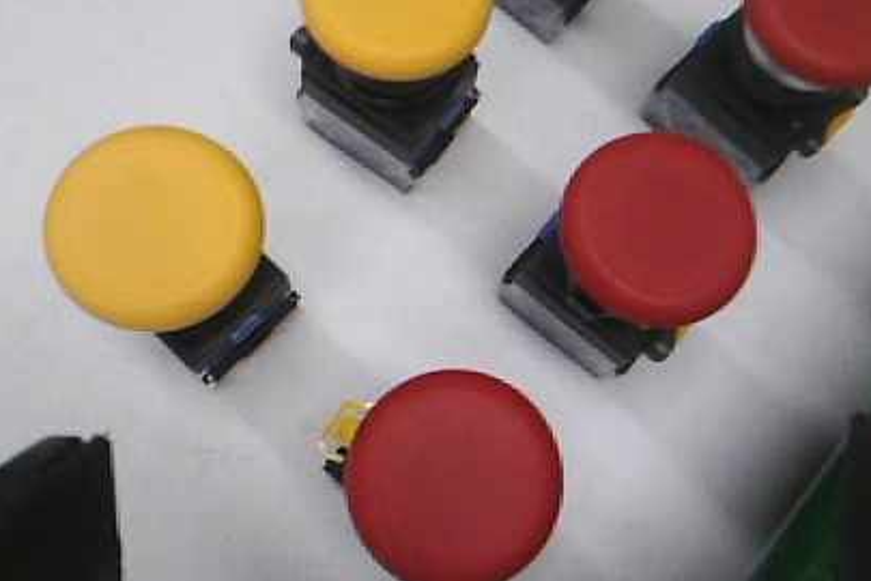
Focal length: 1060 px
(1) If someone viewed this photo upside down, would the red-capped button seen at x=450, y=472 look higher than the yellow button seen at x=155, y=214 to them?
Solution: Yes.
(2) Cropping away the upper part of the picture bit by bit, which of the yellow button seen at x=155, y=214 or the red-capped button seen at x=450, y=472 is the last to remain?
Solution: The red-capped button.
(3) Which way should I push the red button seen at x=657, y=218 to get it closer to the red-capped button seen at x=450, y=472: left or right, from the camera's view?
Solution: Left.
(4) With the photo rotated by one half turn, is the yellow button seen at x=155, y=214 to the left or right of the red-capped button seen at x=450, y=472?
Solution: Right.
